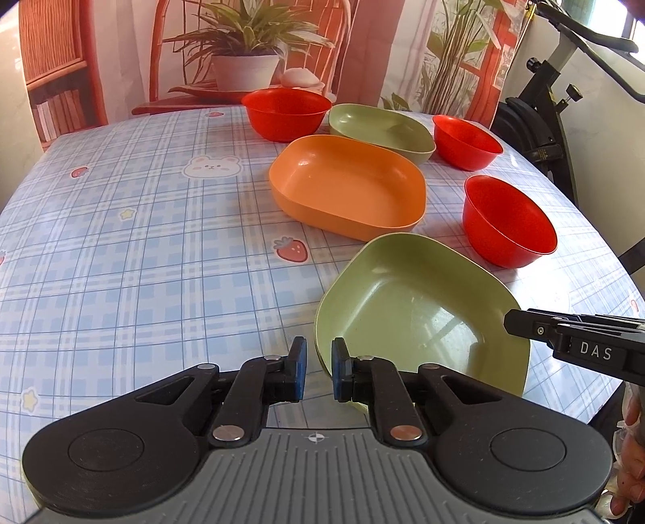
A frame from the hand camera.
Query: Could you estimate how far the spot at x=489, y=170 is from the camera?
Result: 391 mm.
Query: Depth of the tabletop at x=120, y=250 from the viewer?
Result: 206 mm.
Query: Say the depth of the spot at x=108, y=347.
Result: 156 mm.
Query: How far does the camera sit from the spot at x=197, y=315?
Result: 183 mm.
Query: Is it the spot at x=364, y=41 or the spot at x=308, y=193 that's closer to the camera?
Result: The spot at x=308, y=193.
Query: How far into the scene is the spot at x=510, y=76, counting from the camera?
Result: 665 mm.
Query: Please compute the straight-line distance between the spot at x=197, y=315 and the tabletop at x=120, y=250.
Result: 96 mm.
Query: Camera distance of the spot at x=301, y=239?
Result: 238 mm.
